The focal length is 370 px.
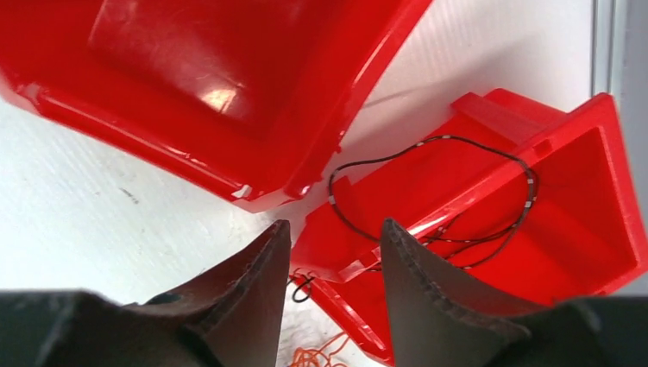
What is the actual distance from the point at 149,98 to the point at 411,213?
5.61 inches

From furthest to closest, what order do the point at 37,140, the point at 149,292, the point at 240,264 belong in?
the point at 149,292 > the point at 37,140 > the point at 240,264

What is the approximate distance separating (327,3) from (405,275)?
0.513 feet

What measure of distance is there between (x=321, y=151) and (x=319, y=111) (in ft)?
0.05

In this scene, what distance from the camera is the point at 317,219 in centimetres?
22.9

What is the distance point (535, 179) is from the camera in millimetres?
254

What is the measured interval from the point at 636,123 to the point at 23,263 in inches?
17.08

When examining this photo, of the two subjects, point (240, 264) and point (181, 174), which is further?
point (181, 174)

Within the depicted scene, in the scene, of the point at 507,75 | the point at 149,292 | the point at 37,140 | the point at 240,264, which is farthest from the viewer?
the point at 149,292

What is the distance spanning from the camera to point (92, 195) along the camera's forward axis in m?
0.22

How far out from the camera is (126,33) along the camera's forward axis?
7.34 inches

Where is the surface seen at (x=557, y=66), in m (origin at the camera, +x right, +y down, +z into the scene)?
(0.148, -0.074, 0.228)

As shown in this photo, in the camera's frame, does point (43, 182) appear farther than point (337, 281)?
Yes

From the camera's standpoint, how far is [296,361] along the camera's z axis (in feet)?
1.00

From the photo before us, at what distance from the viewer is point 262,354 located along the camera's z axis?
88 millimetres

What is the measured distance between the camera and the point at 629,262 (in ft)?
0.66

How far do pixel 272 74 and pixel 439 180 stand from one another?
0.349ft

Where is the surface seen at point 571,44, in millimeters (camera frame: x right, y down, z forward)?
(154, -86, 223)

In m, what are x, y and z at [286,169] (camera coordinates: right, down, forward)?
(-0.016, -0.006, 0.161)

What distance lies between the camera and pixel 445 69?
219mm

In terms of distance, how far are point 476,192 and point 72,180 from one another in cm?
22.0

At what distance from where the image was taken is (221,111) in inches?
8.27
